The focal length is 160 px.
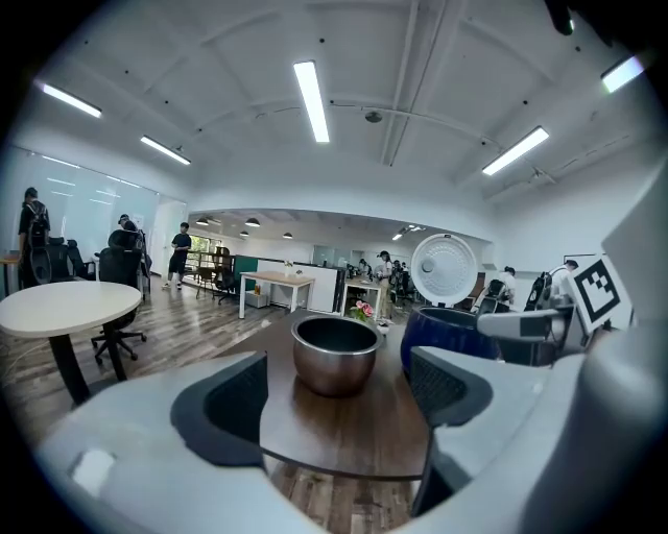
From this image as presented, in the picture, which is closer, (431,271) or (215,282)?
(431,271)

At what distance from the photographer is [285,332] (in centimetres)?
63.1

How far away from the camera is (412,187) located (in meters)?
2.93

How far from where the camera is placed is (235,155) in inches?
123.23

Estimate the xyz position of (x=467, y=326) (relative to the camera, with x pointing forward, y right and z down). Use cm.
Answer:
(28.5, 28.4, 12.1)

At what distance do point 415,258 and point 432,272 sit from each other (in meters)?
0.09

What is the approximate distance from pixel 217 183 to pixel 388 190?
14.311 feet

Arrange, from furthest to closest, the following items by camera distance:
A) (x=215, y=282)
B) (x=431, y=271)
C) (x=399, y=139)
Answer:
(x=215, y=282) > (x=399, y=139) > (x=431, y=271)

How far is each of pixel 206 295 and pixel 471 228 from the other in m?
6.24

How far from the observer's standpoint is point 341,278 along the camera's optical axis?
125.55 inches

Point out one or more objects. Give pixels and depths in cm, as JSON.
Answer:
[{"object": "pot", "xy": [335, 354], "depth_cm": 27.7}]

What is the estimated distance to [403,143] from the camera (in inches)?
88.72

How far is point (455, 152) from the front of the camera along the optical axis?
2072 millimetres

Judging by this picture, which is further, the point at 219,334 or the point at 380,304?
the point at 380,304

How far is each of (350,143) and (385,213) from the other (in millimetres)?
1659

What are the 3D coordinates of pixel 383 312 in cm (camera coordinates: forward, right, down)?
(358.9, 103.2, 93.3)

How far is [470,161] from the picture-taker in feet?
6.93

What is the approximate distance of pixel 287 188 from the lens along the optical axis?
10.293ft
